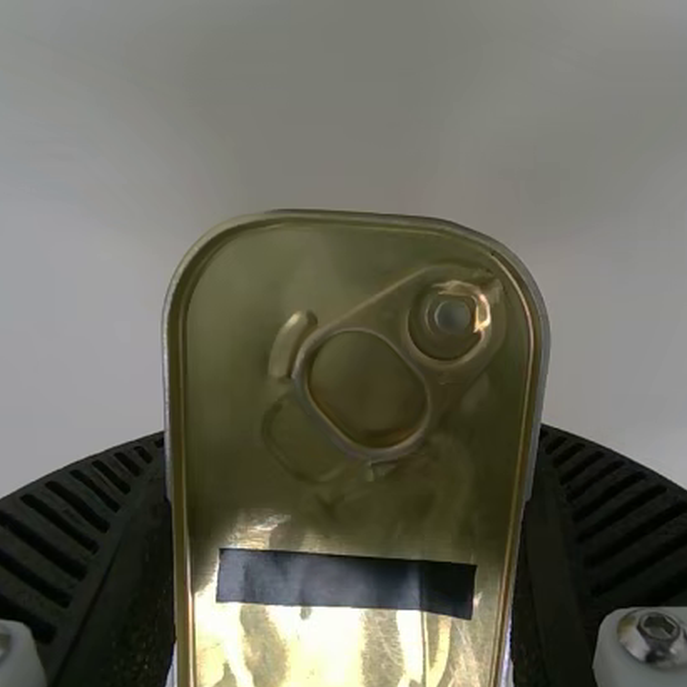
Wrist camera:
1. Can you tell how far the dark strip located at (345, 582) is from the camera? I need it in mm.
99 millimetres
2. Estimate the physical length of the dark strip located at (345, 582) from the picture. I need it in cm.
3.9 centimetres
